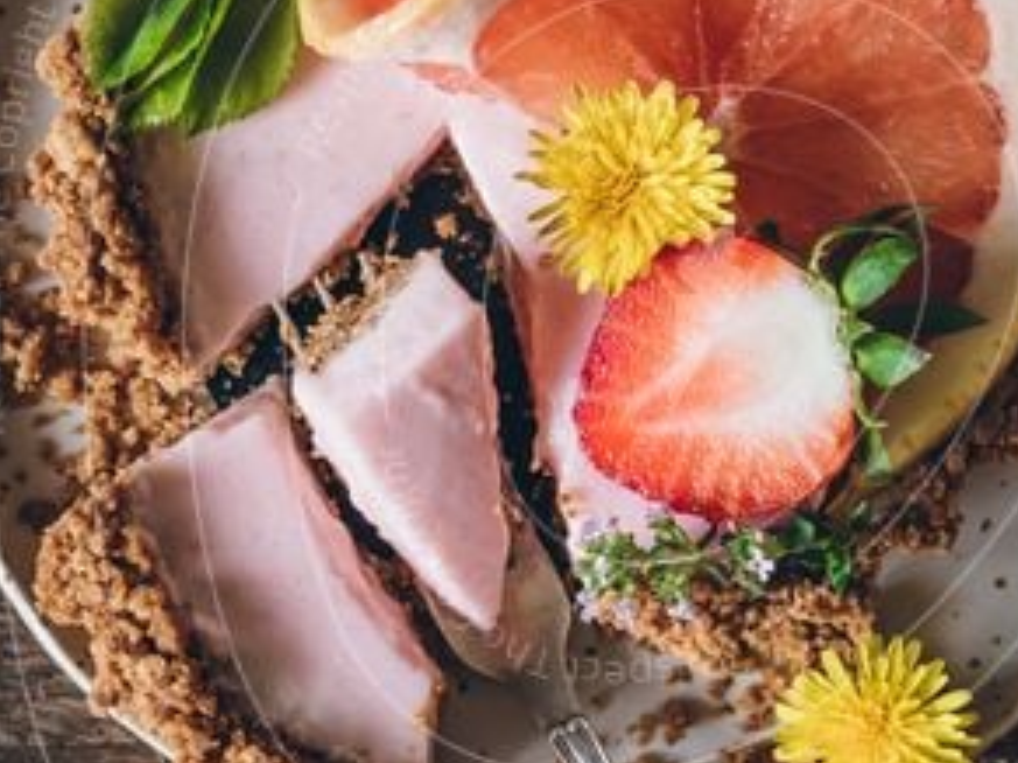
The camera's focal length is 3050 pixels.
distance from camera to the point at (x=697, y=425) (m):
0.439
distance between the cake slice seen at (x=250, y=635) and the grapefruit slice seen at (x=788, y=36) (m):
0.120
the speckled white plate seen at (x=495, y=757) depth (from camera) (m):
0.464
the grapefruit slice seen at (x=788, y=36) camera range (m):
0.454
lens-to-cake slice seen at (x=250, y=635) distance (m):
0.455
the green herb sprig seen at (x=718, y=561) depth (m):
0.452
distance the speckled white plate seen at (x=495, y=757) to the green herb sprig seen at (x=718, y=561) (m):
0.047
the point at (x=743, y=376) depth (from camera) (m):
0.439
